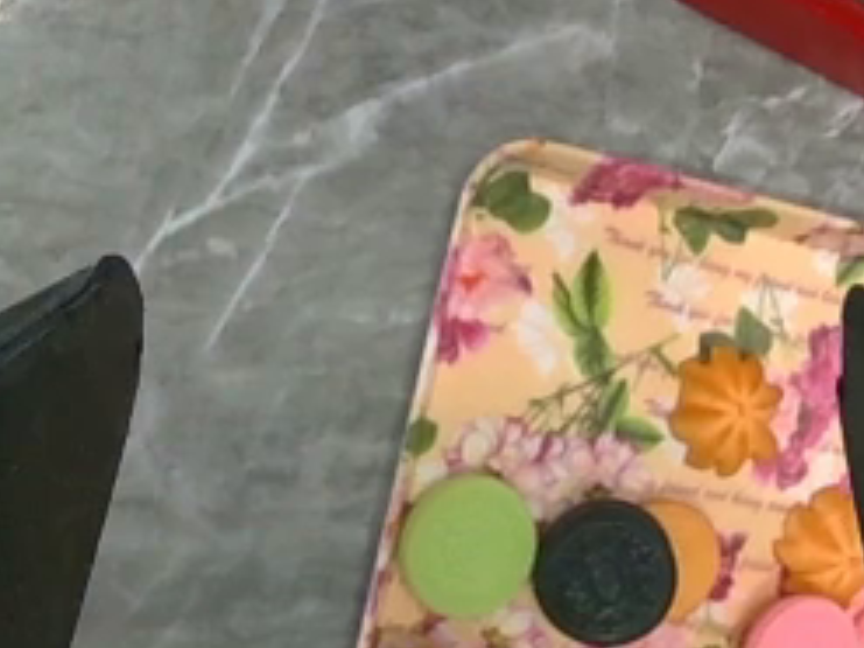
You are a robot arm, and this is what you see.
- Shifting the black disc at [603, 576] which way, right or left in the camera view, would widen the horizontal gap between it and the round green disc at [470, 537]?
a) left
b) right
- b) right
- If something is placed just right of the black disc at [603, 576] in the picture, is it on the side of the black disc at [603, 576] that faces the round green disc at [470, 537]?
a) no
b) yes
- a) no
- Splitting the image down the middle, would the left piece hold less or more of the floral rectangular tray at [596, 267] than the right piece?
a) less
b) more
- a) less
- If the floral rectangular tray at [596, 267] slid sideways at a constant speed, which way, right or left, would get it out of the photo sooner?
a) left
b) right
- b) right
